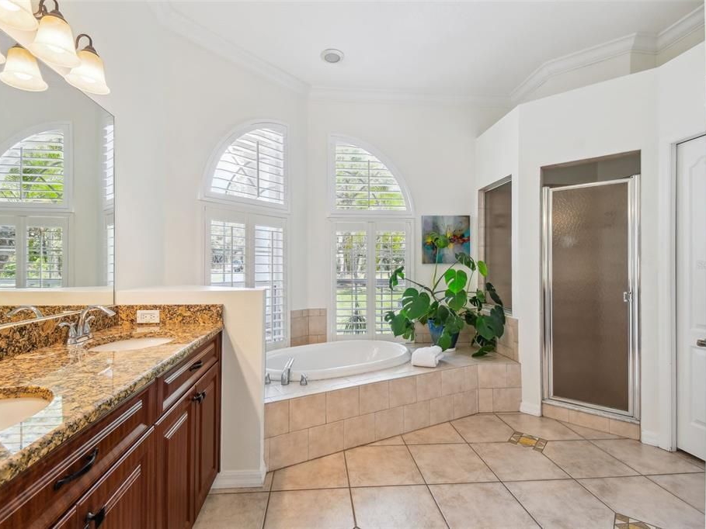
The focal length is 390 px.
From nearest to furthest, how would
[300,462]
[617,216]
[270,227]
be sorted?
1. [300,462]
2. [617,216]
3. [270,227]

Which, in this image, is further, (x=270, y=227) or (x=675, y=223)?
(x=270, y=227)

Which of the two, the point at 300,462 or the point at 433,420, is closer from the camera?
the point at 300,462

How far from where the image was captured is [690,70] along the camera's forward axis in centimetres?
242

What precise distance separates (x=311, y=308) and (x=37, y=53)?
2.71 meters

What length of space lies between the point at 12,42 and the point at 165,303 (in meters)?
1.28

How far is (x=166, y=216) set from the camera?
9.10ft

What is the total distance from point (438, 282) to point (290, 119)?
2.10 metres

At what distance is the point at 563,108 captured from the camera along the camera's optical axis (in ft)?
9.96

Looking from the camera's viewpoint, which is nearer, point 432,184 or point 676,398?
point 676,398

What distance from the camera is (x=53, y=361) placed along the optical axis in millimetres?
1396

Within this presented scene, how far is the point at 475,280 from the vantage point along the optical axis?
397cm

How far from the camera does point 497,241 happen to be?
3785 mm

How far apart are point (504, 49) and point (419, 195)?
4.66ft

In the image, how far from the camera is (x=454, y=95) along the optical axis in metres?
3.97

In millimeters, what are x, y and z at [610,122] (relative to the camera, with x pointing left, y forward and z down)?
(-1828, 2846, -1014)

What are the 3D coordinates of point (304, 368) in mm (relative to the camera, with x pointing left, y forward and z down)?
(426, 3427, 916)

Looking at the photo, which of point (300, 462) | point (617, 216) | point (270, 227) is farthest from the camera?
point (270, 227)

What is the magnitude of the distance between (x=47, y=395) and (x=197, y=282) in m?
1.85

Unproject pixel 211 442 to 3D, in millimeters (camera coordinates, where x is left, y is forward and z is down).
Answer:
(734, 2014, 924)

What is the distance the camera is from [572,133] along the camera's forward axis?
9.84ft

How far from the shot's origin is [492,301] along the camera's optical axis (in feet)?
12.4

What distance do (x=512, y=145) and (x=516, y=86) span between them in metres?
0.92
